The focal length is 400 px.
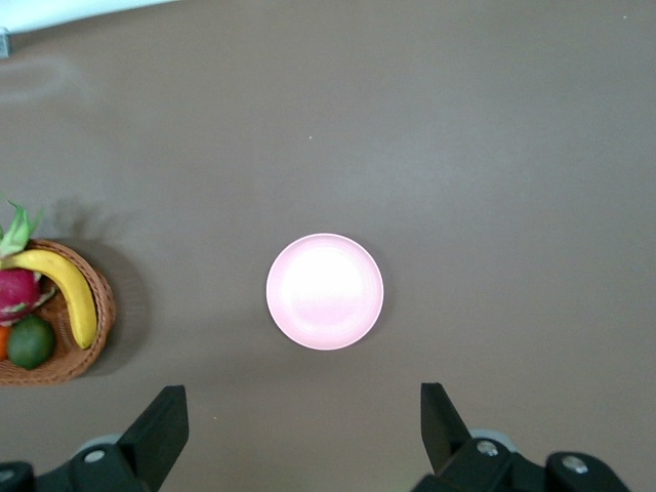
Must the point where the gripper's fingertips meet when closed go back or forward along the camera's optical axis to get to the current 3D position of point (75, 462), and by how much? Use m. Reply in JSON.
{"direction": "back", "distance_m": 0.062}

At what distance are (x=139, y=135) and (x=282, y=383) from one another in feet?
1.667

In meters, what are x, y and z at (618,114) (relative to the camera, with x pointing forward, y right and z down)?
(0.646, 0.474, -0.219)

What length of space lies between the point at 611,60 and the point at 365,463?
0.800 metres

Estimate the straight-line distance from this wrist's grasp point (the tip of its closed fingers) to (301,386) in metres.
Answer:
0.573

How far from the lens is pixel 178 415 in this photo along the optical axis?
0.142m

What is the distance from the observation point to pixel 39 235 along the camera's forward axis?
72.0cm

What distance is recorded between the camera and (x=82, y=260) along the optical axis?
0.656 metres

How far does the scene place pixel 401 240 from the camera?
67.9cm

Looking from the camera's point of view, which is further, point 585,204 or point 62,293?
point 62,293

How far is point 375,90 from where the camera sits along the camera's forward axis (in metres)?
0.669

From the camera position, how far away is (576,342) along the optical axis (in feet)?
2.199

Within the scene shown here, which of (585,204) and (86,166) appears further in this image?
(86,166)

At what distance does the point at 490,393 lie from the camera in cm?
68.4

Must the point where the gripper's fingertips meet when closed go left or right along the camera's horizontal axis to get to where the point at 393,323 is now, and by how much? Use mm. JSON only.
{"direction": "right", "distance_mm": 119}

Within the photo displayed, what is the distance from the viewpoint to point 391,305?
27.02 inches

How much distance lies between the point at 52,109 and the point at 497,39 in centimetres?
78.4

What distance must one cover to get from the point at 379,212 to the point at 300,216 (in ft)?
0.445

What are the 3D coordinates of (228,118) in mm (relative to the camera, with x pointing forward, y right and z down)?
(687, -178, -225)

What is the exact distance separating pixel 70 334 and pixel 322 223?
502 millimetres

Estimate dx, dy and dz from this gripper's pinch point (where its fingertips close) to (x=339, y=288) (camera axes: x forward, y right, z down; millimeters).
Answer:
(518, 27, 10)

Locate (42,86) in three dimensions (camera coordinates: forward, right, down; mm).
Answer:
(704, -516, -289)

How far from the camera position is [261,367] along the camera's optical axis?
27.82 inches

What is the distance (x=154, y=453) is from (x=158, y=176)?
25.94 inches
